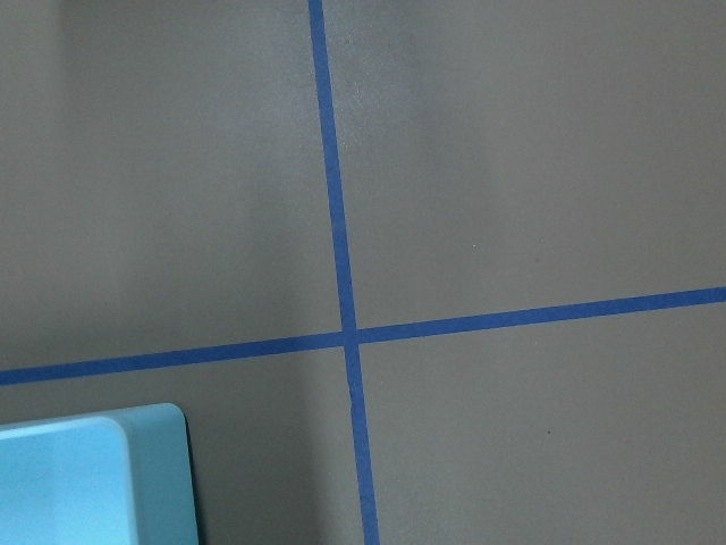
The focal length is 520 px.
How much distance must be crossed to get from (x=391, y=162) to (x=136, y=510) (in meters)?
0.27

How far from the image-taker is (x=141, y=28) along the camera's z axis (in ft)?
1.27

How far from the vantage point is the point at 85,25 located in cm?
38.8

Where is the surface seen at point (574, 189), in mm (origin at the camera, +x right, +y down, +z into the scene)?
(150, -58, 373)

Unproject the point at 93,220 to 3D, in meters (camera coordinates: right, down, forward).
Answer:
(-0.194, -0.036, 0.377)

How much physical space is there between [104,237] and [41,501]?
18.7 centimetres

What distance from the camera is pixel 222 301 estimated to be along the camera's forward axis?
1.218 feet

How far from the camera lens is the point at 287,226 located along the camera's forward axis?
1.228 ft

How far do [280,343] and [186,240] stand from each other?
10.0 cm

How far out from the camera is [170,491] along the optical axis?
0.31m

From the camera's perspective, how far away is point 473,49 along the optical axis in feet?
1.25

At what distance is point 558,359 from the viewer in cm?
36.4

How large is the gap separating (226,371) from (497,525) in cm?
21.4

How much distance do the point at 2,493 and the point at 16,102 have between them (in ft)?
0.92

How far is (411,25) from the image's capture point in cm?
38.4

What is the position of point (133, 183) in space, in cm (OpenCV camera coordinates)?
(-16.6, -6.3, 37.9)

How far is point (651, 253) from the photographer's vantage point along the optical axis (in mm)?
368

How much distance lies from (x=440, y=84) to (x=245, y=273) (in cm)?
19.6
